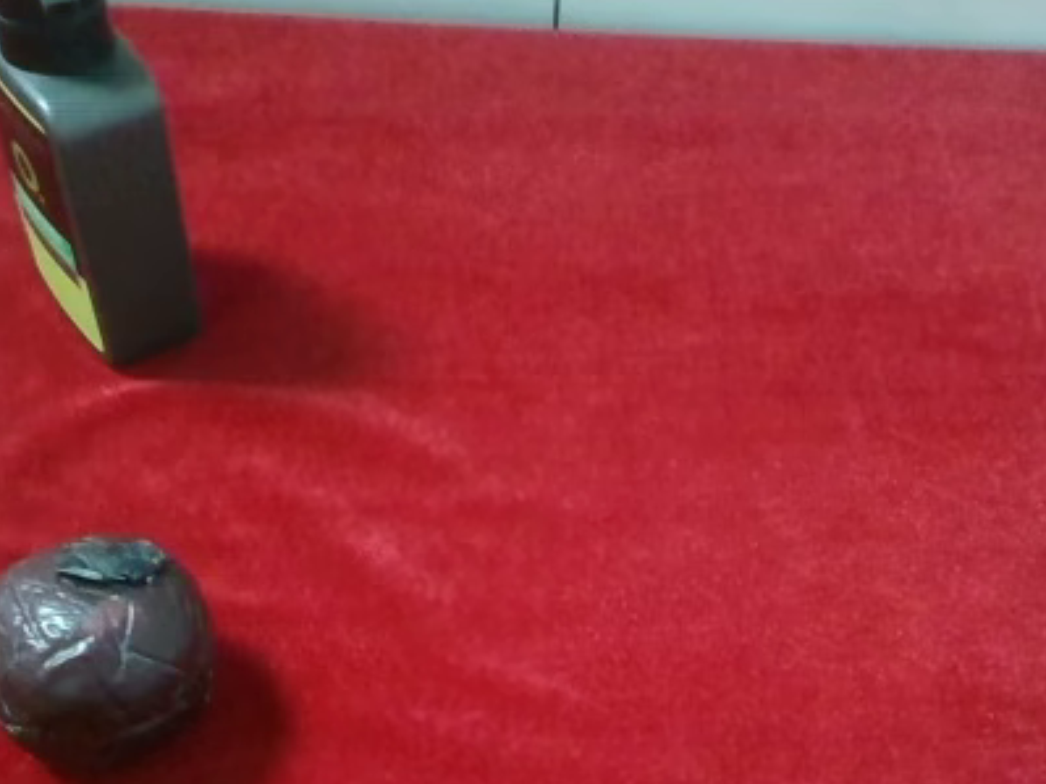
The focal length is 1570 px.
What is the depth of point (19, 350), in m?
0.52
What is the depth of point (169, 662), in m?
0.39
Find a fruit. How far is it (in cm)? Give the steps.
Location: (95, 638)
Endpoints: (45, 551), (142, 745)
Size in the image = sqrt((142 - 45)**2 + (745 - 551)**2) = 217 px
Actual size ~ 5.5 cm
Depth = focal length * actual size / size in the image = 1570 * 5.5 / 217 = 39.8 cm
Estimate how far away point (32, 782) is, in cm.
41.6
